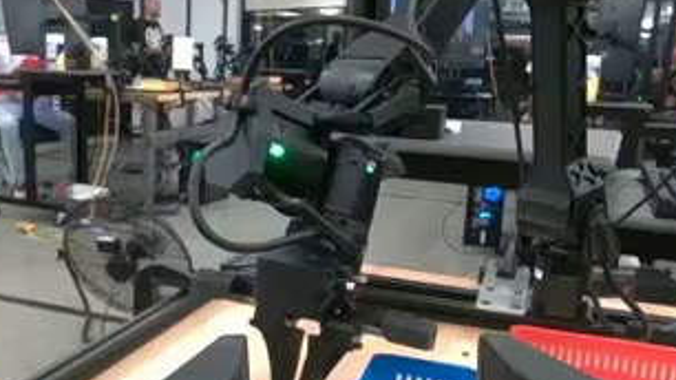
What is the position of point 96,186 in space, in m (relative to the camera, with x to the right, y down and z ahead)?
(-1.181, -0.015, 3.414)

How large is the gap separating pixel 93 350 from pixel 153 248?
6.579 ft

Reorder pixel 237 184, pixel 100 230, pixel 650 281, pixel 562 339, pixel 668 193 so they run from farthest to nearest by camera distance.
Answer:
pixel 100 230
pixel 668 193
pixel 650 281
pixel 562 339
pixel 237 184

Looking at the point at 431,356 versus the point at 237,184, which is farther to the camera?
the point at 431,356

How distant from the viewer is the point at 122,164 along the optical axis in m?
3.514

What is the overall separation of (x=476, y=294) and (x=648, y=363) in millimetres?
254

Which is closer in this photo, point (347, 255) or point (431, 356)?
point (347, 255)

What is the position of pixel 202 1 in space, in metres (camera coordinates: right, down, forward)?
(-0.915, -1.252, 4.791)

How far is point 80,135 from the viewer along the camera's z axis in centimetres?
346.2

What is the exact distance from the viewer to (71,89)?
11.352 ft

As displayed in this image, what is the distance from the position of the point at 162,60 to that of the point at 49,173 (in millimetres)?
897

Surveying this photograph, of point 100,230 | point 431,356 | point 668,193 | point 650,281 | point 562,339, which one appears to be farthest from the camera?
point 100,230

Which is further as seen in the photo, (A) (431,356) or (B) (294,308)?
(A) (431,356)

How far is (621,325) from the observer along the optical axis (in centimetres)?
74.2

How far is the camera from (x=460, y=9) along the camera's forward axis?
568 millimetres

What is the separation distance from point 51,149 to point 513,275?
3.266 m

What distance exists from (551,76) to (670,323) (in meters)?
0.295

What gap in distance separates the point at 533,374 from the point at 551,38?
61.4cm

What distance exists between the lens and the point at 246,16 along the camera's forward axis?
484.8 cm

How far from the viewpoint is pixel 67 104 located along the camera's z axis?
139.68 inches

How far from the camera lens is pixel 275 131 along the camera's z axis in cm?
47.8

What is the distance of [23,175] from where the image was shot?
3.535m

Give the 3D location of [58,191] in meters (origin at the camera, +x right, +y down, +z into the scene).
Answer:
(-1.432, 0.006, 3.570)
